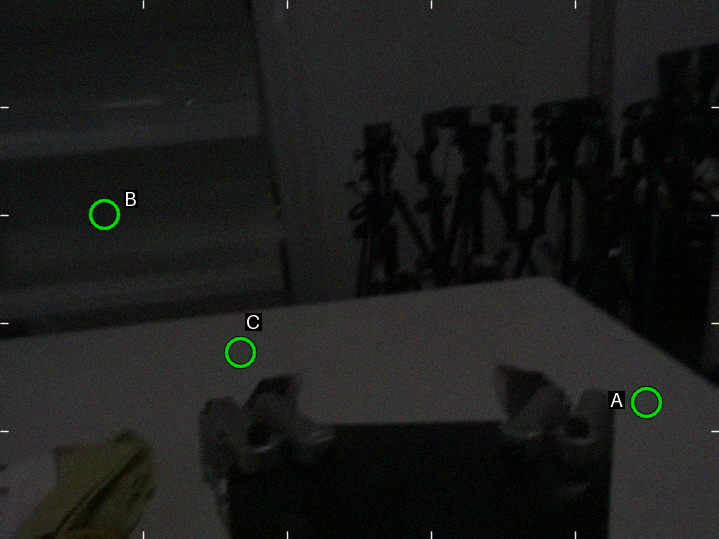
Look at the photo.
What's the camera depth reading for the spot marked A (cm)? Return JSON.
{"result_cm": 40.8}
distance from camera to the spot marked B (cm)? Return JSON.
{"result_cm": 153.2}
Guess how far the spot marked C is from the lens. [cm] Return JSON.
{"result_cm": 62.2}
